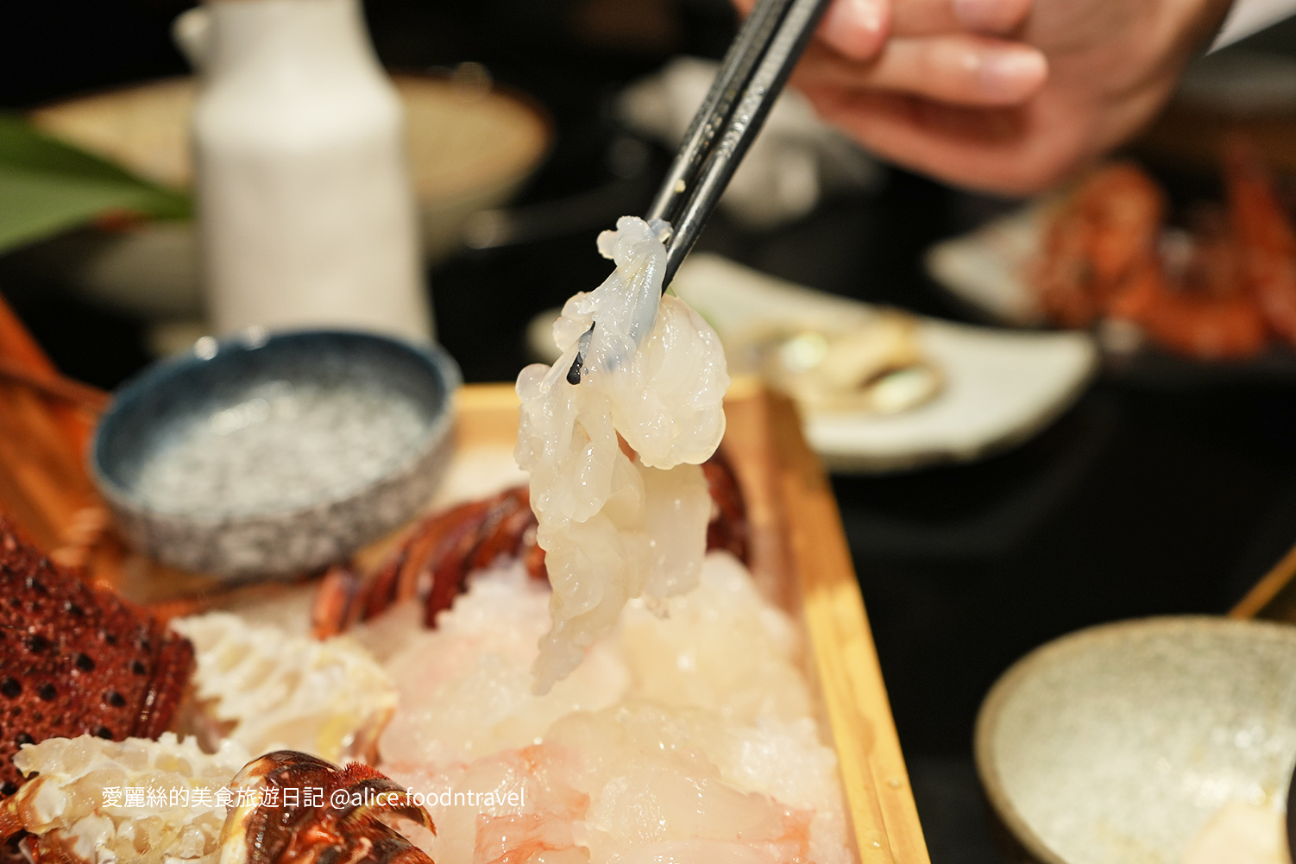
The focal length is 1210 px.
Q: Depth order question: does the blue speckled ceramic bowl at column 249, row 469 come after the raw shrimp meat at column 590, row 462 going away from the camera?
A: Yes
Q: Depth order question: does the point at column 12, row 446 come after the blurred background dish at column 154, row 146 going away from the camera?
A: No
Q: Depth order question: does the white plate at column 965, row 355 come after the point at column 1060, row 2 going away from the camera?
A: Yes
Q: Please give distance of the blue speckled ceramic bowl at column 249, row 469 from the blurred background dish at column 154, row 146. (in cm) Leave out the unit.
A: 22.6
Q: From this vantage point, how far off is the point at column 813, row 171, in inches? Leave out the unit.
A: 21.7
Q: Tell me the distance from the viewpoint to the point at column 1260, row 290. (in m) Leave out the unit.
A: 0.444
